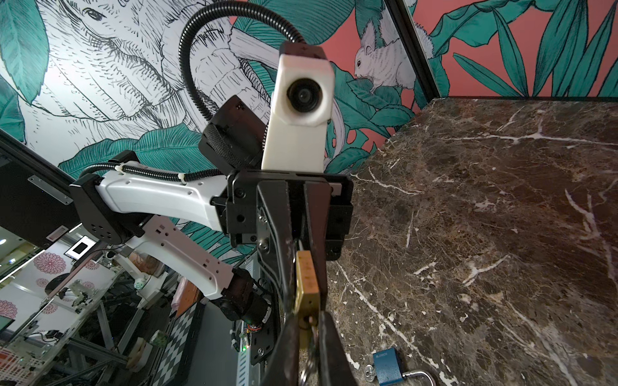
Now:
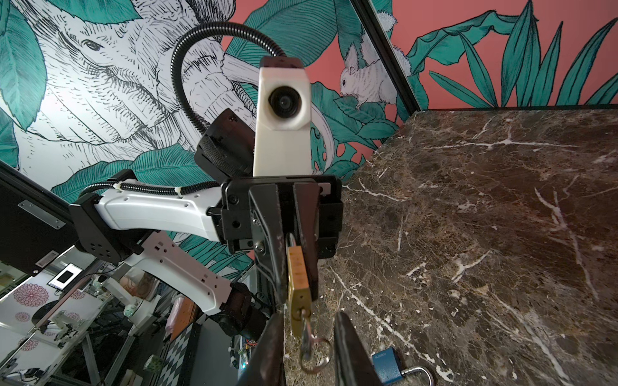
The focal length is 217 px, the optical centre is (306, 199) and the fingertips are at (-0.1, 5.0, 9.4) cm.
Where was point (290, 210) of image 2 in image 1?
[299, 208]
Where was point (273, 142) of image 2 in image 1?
[286, 136]
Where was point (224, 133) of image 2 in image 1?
[230, 122]
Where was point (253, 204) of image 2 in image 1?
[261, 201]
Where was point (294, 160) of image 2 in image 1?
[307, 156]
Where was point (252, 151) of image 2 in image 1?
[261, 143]
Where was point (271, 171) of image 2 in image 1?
[281, 166]
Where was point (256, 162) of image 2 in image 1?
[266, 156]
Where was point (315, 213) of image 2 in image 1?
[325, 215]
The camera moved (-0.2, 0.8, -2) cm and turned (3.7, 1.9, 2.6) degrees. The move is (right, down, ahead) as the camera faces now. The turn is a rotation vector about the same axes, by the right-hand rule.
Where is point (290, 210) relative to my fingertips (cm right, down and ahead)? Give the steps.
Same point in image 1: (299, 208)
Lens distortion: small
Corrected for the turn = (299, 208) rotated by (-3.7, -1.9, -2.6) degrees = (292, 223)
Shift in y = 223 − 210 = 13 px
Pixels from centre = 223 − 199 = 24 px
Depth = (focal length × move down − pixels from centre × move ahead) ÷ shift = (217 × 0.8 − 24 × (-2)) ÷ 13 = (173.6 − (-48)) ÷ 13 = 221.6 ÷ 13 = 17.0 cm
Right of the camera = (x − centre x) × depth ÷ focal length = (290 − 306) × 17.0 ÷ 217 = -1.3 cm
Down from the camera = (y − centre y) × depth ÷ focal length = (210 − 199) × 17.0 ÷ 217 = 0.9 cm
From the fingertips = (right, down, depth) − fingertips = (-1.3, 0.9, 17.0) − (-0.1, 5.0, 9.4) = (-1.2, -4.1, 7.6) cm
If I closed now, would that point be between the fingertips? no
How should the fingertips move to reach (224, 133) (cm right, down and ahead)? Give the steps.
Same point in image 1: (230, 122)
Lens distortion: small, but non-square pixels can throw off triangulation
Estimated depth ≈ 22.6 cm
Right of the camera ≈ -8.6 cm
Down from the camera ≈ -6.5 cm
From the fingertips = (right, down, depth) − fingertips = (-8.6, -6.5, 22.6) − (-0.1, 5.0, 9.4) = (-8.5, -11.5, 13.2) cm
If I closed now, would that point be between the fingertips? no
